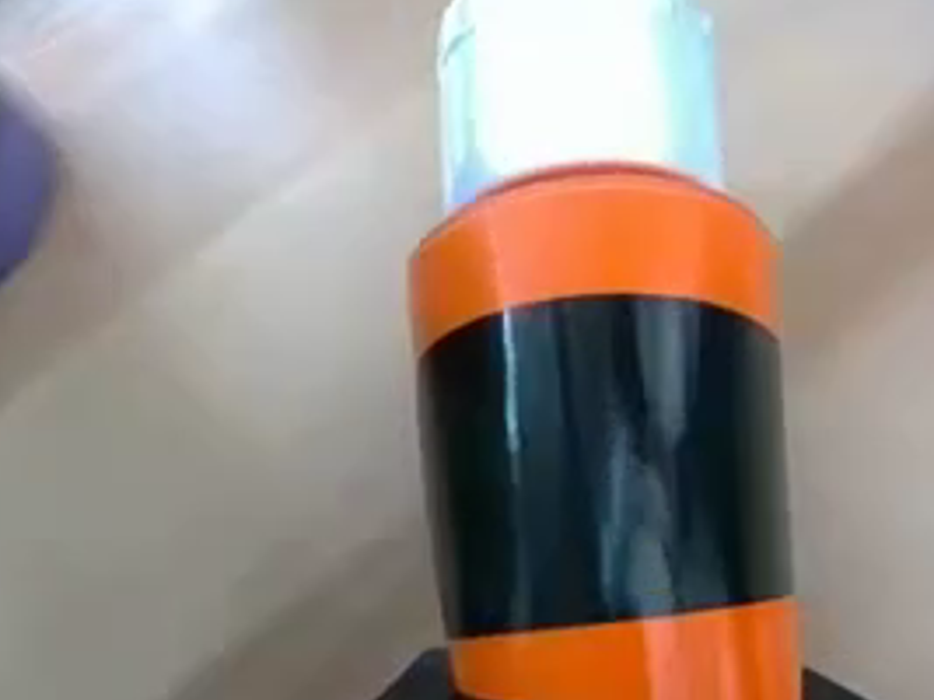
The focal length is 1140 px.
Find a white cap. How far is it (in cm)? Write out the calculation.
Position in the image: (578, 29)
Endpoints: (442, 82), (711, 61)
Apparent span = sqrt((711 - 442)^2 + (82 - 61)^2) = 270 px
Physical span: about 2.4 cm
Depth = focal length * physical span / apparent span = 1140 * 2.4 / 270 = 10.1 cm
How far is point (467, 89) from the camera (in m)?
0.100
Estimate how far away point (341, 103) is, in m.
0.141
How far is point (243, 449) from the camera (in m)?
0.134
